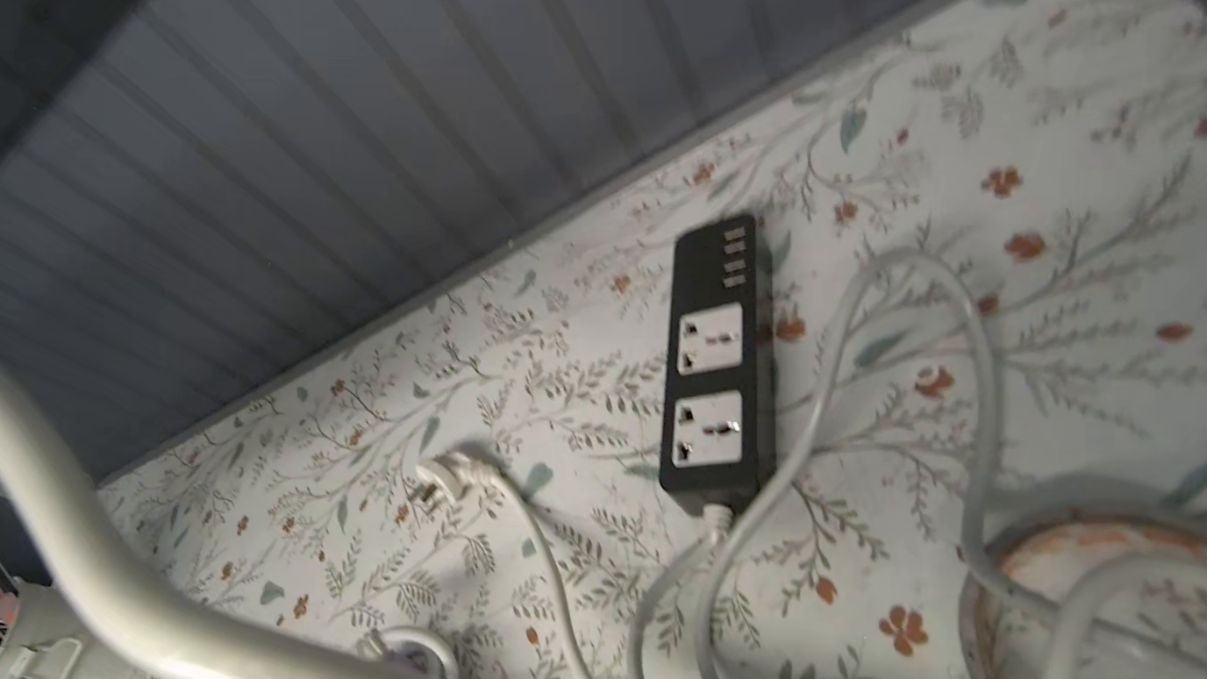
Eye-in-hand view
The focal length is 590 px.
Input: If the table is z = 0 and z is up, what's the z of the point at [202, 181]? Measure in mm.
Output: 169
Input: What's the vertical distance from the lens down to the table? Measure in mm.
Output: 281
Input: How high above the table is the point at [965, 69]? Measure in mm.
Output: 0
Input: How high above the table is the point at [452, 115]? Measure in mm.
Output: 97
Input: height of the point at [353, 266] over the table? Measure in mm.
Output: 41
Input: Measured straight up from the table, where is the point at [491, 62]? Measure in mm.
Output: 110
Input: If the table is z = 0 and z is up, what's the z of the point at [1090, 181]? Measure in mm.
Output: 0
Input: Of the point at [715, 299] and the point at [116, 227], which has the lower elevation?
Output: point at [715, 299]
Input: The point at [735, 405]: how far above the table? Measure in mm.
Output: 30
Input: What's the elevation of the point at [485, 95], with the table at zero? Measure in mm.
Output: 95
